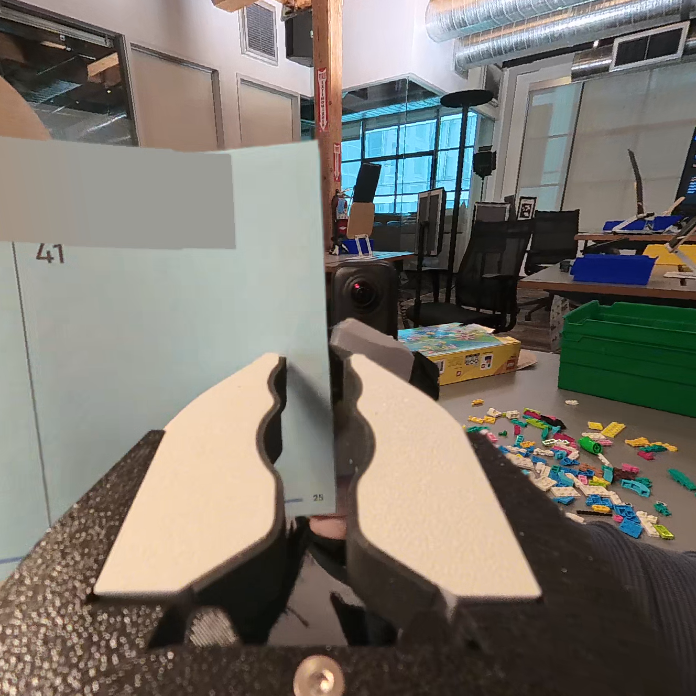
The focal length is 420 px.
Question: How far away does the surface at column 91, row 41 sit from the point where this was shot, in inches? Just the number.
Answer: 135.5

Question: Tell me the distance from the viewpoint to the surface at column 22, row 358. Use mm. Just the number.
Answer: 126

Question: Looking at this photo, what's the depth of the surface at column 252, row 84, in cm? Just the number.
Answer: 469.9

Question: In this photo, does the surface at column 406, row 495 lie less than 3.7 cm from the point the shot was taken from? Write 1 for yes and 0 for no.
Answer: 0

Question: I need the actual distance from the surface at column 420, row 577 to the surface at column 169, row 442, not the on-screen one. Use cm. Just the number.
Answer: 5.7

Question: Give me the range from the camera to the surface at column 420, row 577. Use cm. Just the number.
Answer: 6.3

